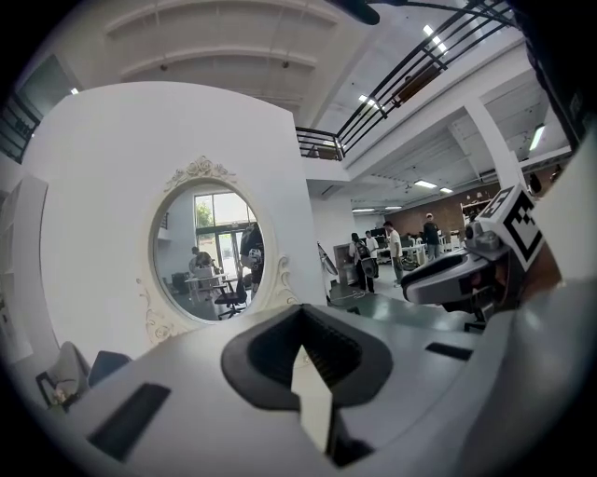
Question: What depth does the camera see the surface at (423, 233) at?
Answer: Approx. 4443 mm.

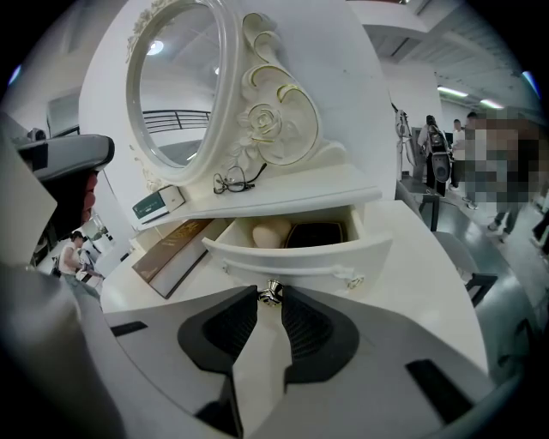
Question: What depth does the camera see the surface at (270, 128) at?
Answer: Approx. 177 mm.

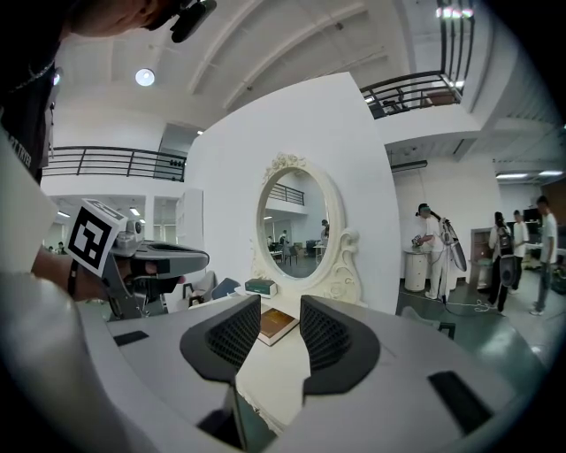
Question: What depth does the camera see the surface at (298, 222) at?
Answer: Approx. 661 mm.

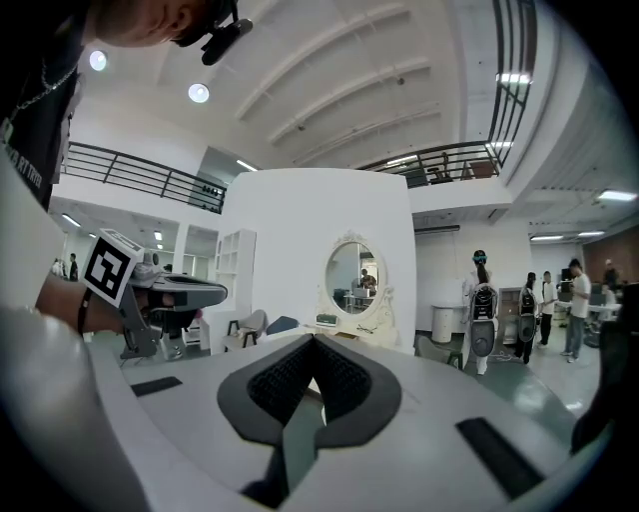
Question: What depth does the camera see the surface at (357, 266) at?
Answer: Approx. 1178 mm.

